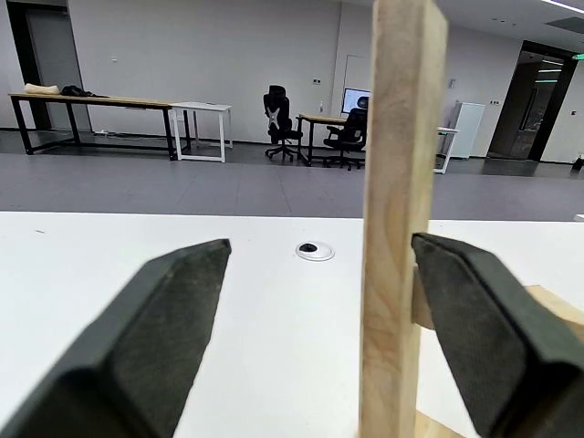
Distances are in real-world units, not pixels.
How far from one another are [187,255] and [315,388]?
18.8cm

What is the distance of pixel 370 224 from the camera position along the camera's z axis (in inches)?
3.84

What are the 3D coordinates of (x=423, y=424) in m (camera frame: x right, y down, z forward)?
(0.076, 0.125, 0.181)

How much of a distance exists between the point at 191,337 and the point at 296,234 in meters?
0.39

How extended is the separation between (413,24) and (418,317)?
97 mm

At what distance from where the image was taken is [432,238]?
0.274ft

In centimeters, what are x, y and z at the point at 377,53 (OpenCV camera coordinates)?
(2.2, -5.7, 8.8)

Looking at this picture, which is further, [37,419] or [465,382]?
[465,382]

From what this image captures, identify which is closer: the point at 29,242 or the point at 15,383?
the point at 15,383

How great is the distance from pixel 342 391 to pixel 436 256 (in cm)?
18.2

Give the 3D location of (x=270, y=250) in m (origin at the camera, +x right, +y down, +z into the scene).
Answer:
(-0.054, 0.026, 0.407)

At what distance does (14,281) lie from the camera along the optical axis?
29.2 cm

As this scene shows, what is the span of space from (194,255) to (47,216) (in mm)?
511

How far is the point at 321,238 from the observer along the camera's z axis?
0.45 m

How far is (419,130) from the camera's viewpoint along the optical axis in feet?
0.29

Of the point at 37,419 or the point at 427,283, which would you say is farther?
the point at 427,283

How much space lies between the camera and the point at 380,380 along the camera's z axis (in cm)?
11.0

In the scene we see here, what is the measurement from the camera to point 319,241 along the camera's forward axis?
17.62 inches

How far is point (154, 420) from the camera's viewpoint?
57 mm

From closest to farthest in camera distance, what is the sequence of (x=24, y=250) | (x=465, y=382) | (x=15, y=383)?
(x=465, y=382) → (x=15, y=383) → (x=24, y=250)

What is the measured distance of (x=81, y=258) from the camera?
34.4 centimetres

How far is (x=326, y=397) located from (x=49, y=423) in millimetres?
204

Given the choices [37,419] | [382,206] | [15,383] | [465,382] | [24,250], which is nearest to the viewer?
[37,419]
